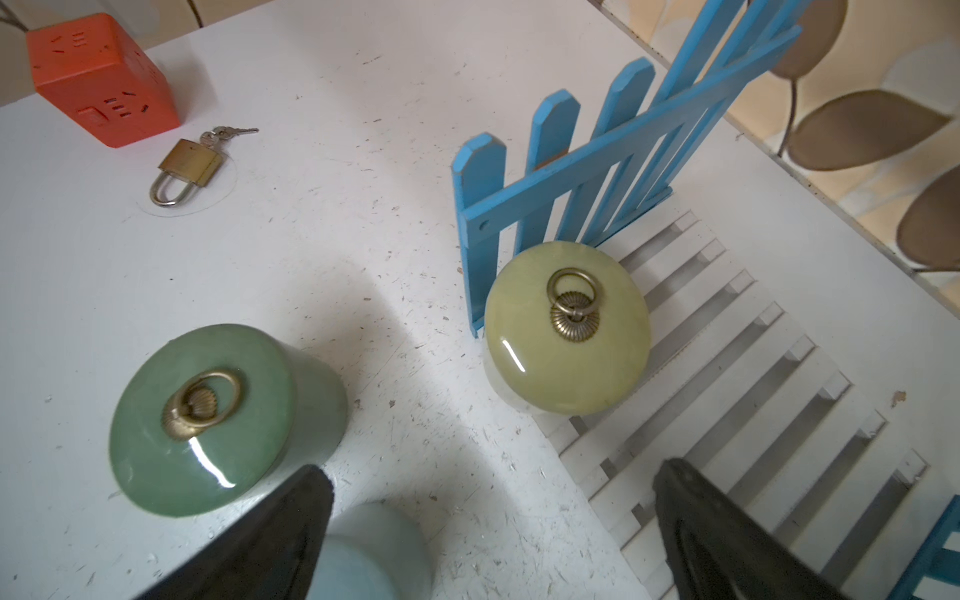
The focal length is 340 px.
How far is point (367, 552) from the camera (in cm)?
14.3
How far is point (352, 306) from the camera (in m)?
0.266
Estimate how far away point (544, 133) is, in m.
0.135
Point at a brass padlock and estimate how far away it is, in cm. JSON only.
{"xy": [191, 163], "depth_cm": 28.5}
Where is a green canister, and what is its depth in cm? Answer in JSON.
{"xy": [231, 407], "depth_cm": 14.7}
